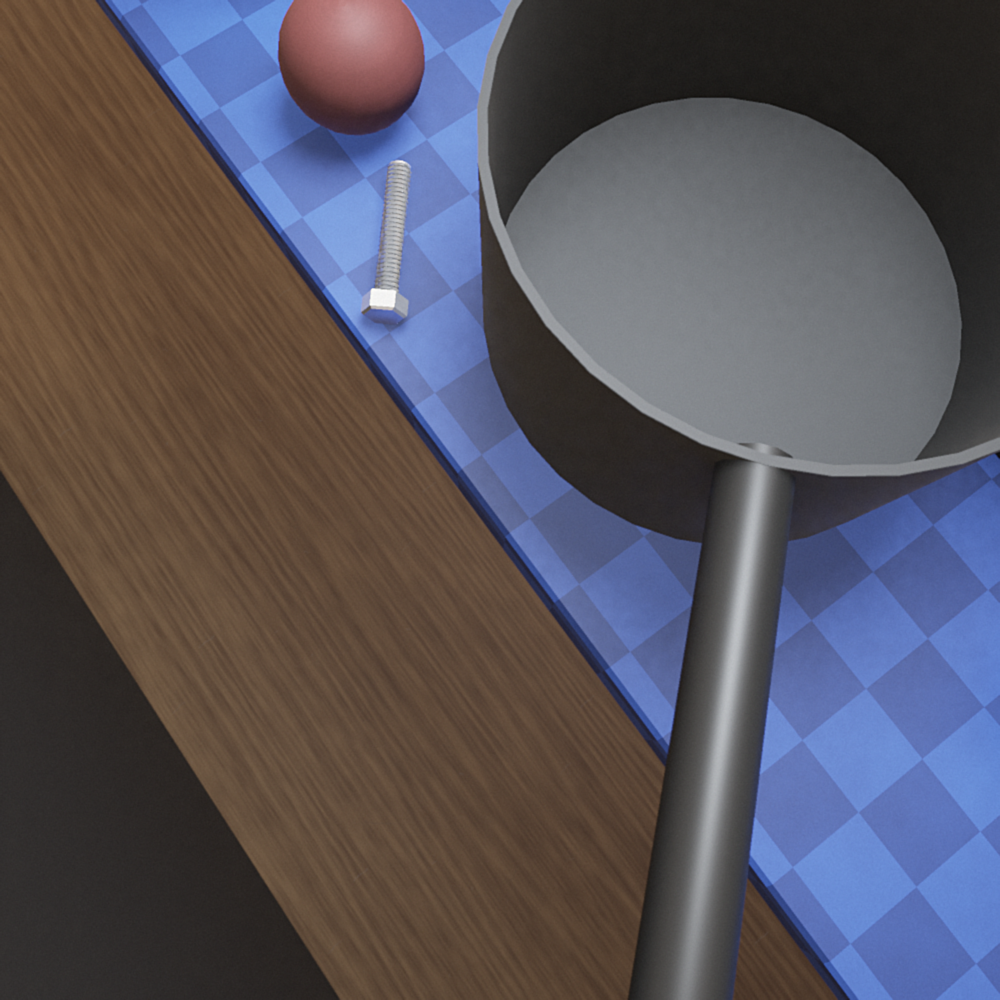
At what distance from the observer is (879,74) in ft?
1.185

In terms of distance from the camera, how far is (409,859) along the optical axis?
1043 mm

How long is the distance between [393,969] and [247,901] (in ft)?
0.617

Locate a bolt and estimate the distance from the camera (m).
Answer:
[390, 250], 0.369 m

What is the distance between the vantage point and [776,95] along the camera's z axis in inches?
15.45

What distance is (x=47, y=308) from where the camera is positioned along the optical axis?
1.179 meters

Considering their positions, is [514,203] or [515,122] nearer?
[515,122]

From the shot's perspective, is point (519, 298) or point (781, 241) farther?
point (781, 241)

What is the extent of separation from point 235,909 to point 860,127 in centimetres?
83.9

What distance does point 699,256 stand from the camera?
1.251 feet

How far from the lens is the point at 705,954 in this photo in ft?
0.651

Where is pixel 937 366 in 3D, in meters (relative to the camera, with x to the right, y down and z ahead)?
(0.172, -0.052, 0.373)

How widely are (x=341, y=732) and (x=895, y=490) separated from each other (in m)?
0.890

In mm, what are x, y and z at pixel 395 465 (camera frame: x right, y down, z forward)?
(-126, -42, 1146)

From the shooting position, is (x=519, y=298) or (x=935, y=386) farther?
(x=935, y=386)

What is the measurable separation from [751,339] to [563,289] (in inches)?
3.02

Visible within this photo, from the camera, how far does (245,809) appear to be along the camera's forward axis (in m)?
1.050

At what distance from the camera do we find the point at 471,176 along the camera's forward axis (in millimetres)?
391
